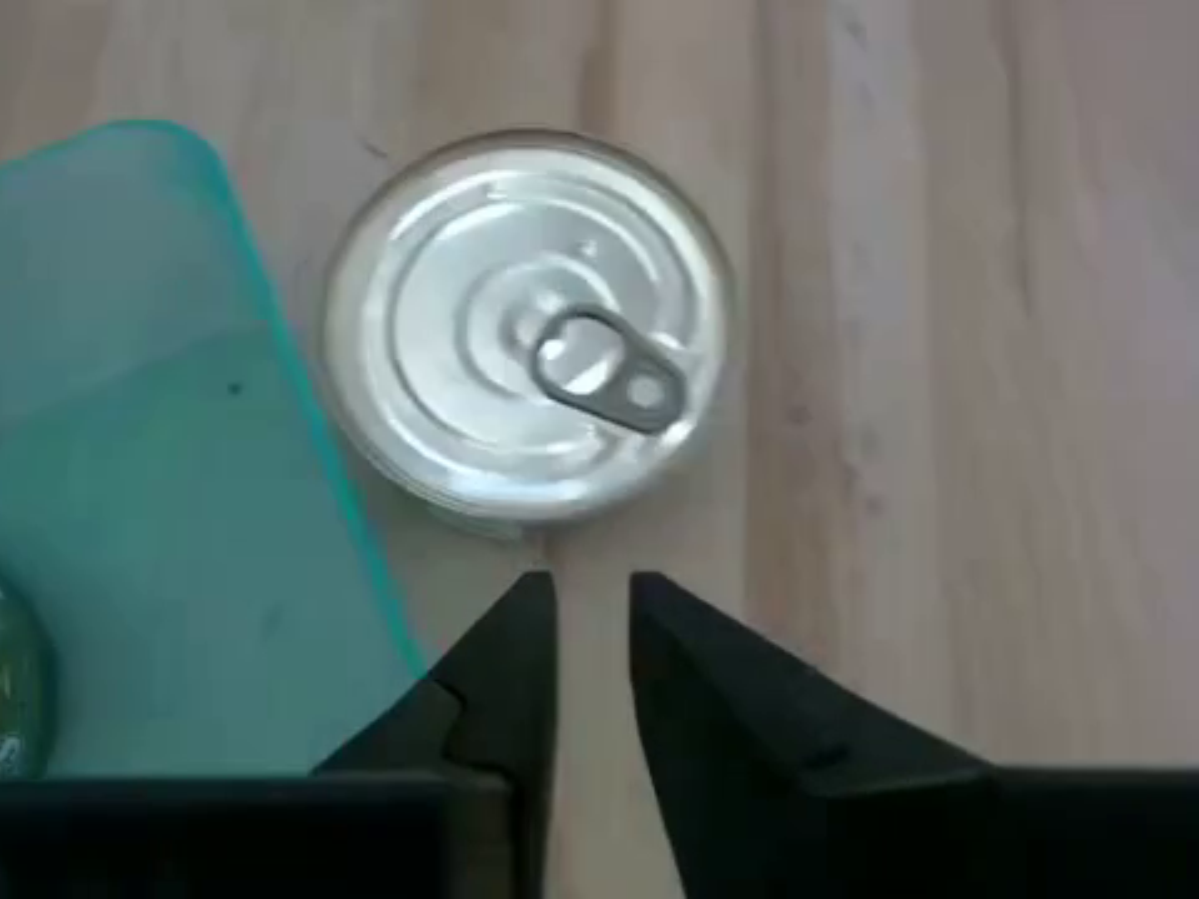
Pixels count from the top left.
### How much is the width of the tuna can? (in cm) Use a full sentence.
Edge to edge, the tuna can spans 8.6cm.

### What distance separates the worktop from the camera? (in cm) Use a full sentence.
Looking through the camera, the worktop is about 20.5cm away.

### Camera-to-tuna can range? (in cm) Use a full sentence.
Relative to the camera, the tuna can sits at a depth of 17.1cm.

